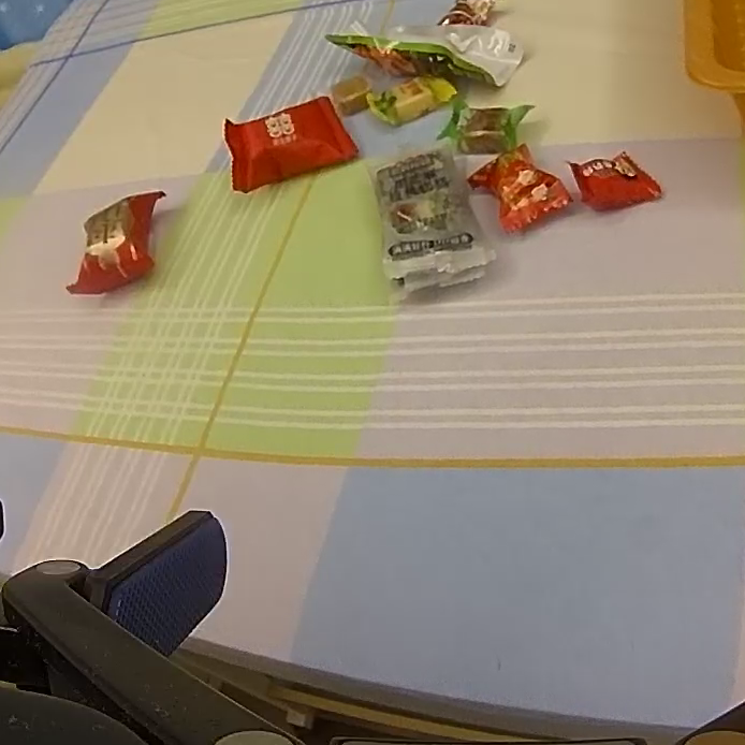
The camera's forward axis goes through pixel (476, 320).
If the camera's axes are x right, y down, z forward, what are the coordinates of the grey-and-silver flat sachets relative to the camera, in centimeters?
(-2.5, -4.6, 34.5)
The camera defines the axes x right, y down, z forward. What's the position of the long green-and-white pouch relative to it in centimeters?
(-3.0, -14.9, 42.2)
